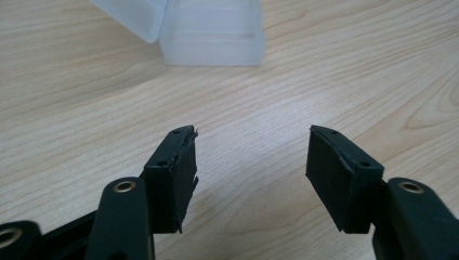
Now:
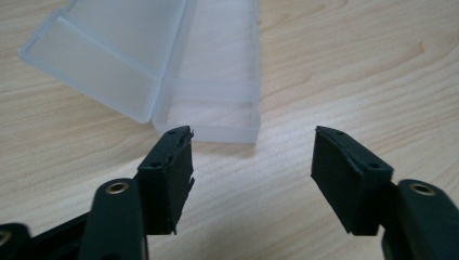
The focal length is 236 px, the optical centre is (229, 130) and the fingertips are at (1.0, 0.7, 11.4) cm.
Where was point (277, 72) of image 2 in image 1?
[274, 10]
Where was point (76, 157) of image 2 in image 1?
[82, 83]
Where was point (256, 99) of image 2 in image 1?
[257, 31]
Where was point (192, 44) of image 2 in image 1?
out of view
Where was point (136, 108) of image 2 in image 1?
[143, 26]
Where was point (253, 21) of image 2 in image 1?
out of view
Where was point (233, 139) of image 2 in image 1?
[238, 61]
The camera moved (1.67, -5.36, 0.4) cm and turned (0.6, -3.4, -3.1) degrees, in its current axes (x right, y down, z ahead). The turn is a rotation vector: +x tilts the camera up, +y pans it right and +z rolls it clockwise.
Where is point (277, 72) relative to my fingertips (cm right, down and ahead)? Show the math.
Same point in image 1: (274, 10)
Lens distortion: small
Without the rotation = (274, 10) rotated by (-0.6, 3.4, 3.1) degrees = (295, 14)
Parallax in y = 14 - 72 = -58 px
Pixels from centre = 14 - 130 = -116 px
Depth = (focal length * move down - pixels from centre * move ahead) / parallax = (236 * (-5.36) - (-116) * 0.4) / (-58) = (-1264.96 - (-46.4)) / (-58) = -1218.56 / (-58) = 21.0 cm
Right of the camera = (x - centre x) * depth / focal length = (277 - 229) * 21.0 / 236 = 4.3 cm
Down from the camera = (y - centre y) * depth / focal length = (72 - 130) * 21.0 / 236 = -5.2 cm
Offset = (right, down, depth) - fingertips = (4.3, -5.2, 21.0) - (1.0, 0.7, 11.4) = (3.3, -5.9, 9.6) cm
Between the fingers? no
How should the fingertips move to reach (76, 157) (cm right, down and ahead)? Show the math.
Same point in image 1: (82, 83)
Lens distortion: small
Without the rotation = (82, 83) rotated by (-0.6, 3.4, 3.1) degrees = (104, 80)
Parallax in y = 80 - 157 = -77 px
Pixels from centre = 80 - 130 = -50 px
Depth = (focal length * move down - pixels from centre * move ahead) / parallax = (236 * (-5.36) - (-50) * 0.4) / (-77) = (-1264.96 - (-20)) / (-77) = -1244.96 / (-77) = 16.2 cm
Right of the camera: about -10.7 cm
Down from the camera: about 1.9 cm
Offset = (right, down, depth) - fingertips = (-10.7, 1.9, 16.2) - (1.0, 0.7, 11.4) = (-11.7, 1.2, 4.8) cm
Between the fingers? no
